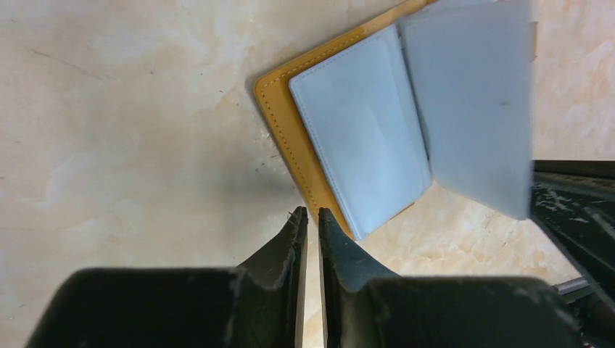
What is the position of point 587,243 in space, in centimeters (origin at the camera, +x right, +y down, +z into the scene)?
(11.7, 3.0, 13.2)

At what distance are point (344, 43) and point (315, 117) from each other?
0.118ft

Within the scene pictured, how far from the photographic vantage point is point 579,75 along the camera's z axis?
0.806ft

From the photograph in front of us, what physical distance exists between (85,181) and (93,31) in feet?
0.171

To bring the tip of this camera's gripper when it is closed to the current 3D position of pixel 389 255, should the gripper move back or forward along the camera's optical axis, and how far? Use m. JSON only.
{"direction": "forward", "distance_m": 0.054}

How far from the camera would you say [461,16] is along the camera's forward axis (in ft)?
0.394

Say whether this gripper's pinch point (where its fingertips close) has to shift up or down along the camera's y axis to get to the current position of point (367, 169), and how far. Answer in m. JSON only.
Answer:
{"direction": "up", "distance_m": 0.022}

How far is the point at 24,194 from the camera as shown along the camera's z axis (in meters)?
0.106

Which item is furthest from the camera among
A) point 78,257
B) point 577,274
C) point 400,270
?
point 577,274

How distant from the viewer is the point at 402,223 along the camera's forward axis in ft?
0.657

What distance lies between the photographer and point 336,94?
0.142 meters

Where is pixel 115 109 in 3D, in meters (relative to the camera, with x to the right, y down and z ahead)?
(-0.071, -0.023, 0.111)

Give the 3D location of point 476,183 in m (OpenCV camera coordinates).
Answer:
(0.081, 0.004, 0.155)

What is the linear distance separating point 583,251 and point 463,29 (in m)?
0.108

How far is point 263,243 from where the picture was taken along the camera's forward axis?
0.156 metres

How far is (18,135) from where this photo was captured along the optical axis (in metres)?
0.101

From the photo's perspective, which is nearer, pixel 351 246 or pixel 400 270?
pixel 351 246

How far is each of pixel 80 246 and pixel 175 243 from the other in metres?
0.034

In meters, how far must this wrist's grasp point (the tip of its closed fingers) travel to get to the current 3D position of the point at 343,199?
0.020

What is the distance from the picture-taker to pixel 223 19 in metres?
0.119

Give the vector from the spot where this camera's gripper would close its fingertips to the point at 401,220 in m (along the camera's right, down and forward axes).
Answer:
(0.056, 0.010, 0.049)

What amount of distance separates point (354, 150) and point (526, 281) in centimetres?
12.3

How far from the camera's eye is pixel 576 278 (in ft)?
1.218

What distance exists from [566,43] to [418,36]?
164mm

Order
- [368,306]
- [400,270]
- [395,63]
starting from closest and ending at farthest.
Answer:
[368,306] → [395,63] → [400,270]

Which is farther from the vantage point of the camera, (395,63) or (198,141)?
(395,63)

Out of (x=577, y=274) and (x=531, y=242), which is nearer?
(x=531, y=242)
